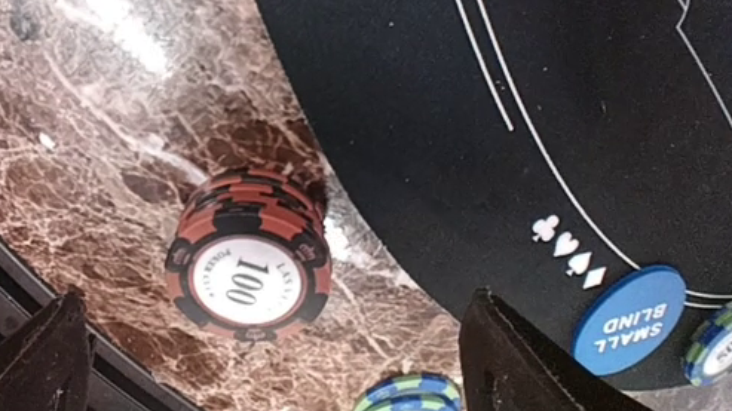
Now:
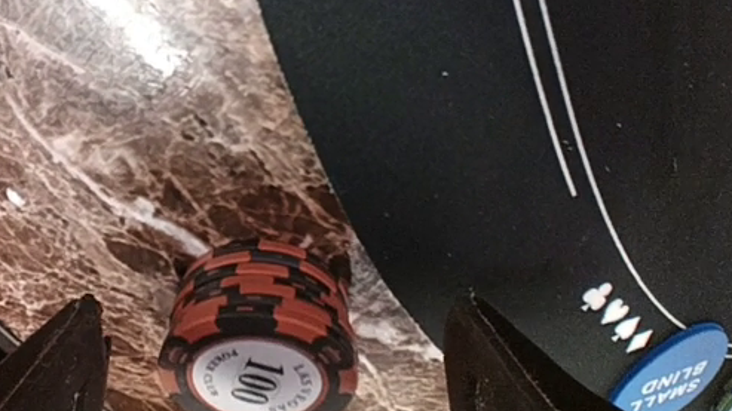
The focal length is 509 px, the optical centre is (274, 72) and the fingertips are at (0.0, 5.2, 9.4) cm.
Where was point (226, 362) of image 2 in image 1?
[221, 262]
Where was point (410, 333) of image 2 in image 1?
[380, 257]
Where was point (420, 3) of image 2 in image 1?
out of view
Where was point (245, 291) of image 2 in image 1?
[237, 200]
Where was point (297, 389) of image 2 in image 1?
[280, 289]
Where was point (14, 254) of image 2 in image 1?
[42, 193]
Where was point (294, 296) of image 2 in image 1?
[276, 204]
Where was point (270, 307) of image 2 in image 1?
[256, 209]
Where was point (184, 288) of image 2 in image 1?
[187, 208]
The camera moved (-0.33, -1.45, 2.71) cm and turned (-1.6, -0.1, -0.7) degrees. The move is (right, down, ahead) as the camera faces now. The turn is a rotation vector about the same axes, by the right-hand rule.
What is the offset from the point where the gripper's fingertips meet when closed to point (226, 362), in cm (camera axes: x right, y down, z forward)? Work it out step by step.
In image 1: (221, 262)
Lens distortion: too large to triangulate
Estimated depth ≈ 8.5 cm
Right of the camera ≈ -0.9 cm
Down from the camera ≈ 5.4 cm
Offset = (right, down, depth) - fingertips = (-0.9, 5.4, 8.5) - (0.0, 5.2, 9.4) = (-0.9, 0.2, -0.9) cm
Between the fingers? yes
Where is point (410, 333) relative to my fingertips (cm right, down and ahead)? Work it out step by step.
In image 1: (380, 257)
Lens distortion: too large to triangulate
Estimated depth ≈ 11.0 cm
Right of the camera ≈ 3.3 cm
Down from the camera ≈ 6.4 cm
Offset = (right, down, depth) - fingertips = (3.3, 6.4, 11.0) - (0.0, 5.2, 9.4) = (3.3, 1.2, 1.6) cm
Between the fingers? maybe
